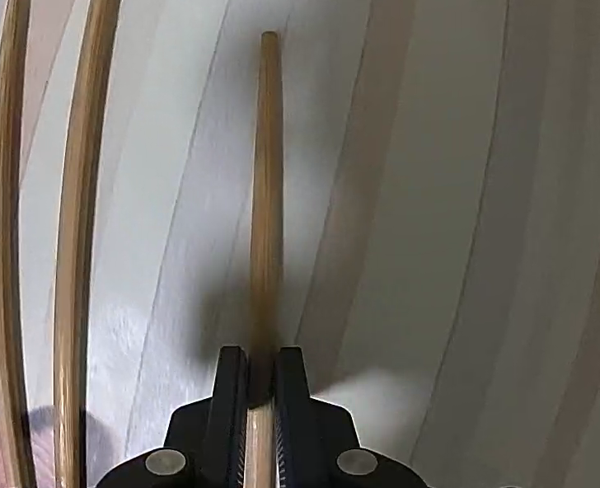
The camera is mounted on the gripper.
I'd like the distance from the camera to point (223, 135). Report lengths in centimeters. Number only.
12.8
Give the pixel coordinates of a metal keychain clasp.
no metal keychain clasp in view
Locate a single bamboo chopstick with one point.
(265, 167)
